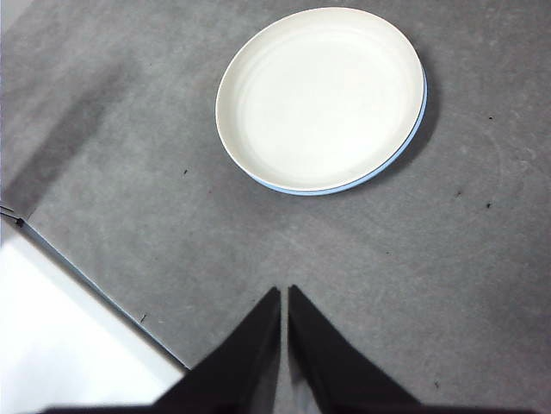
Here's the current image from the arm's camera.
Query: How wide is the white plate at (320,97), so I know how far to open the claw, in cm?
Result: Just about 20.2 centimeters.
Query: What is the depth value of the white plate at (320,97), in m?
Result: About 0.404 meters.
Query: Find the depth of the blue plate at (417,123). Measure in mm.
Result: 339 millimeters.
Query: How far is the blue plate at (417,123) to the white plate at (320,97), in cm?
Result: Somewhere around 10.9 centimeters.
